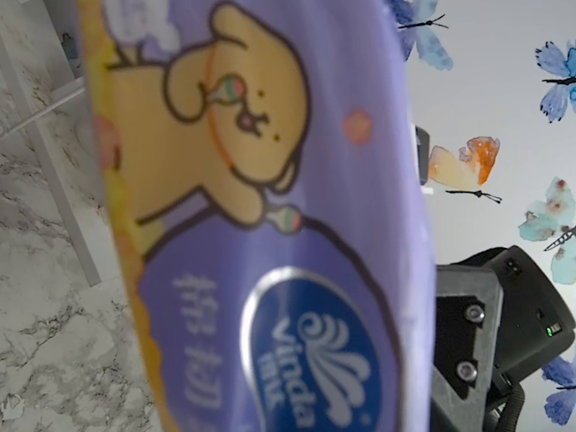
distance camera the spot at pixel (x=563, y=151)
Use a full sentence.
The camera is separated from the spot at pixel (x=563, y=151) by 65.7 centimeters.
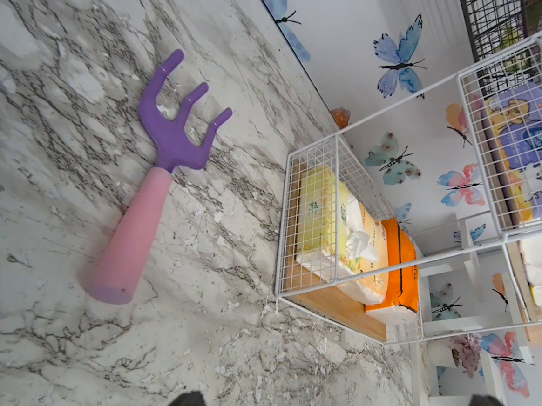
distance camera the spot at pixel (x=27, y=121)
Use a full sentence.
The camera is separated from the spot at pixel (x=27, y=121) by 23.7 centimeters.
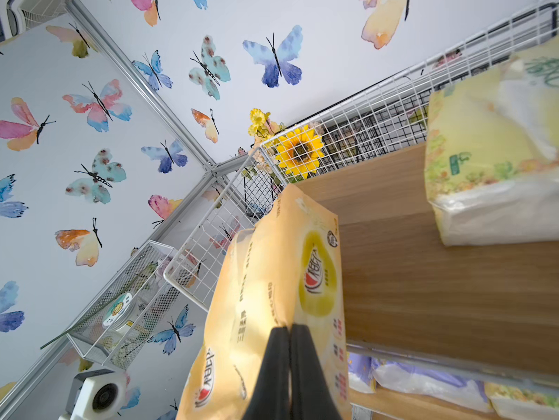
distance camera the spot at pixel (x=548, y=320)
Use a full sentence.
The camera is separated from the spot at pixel (x=548, y=320) by 9.9 centimeters.
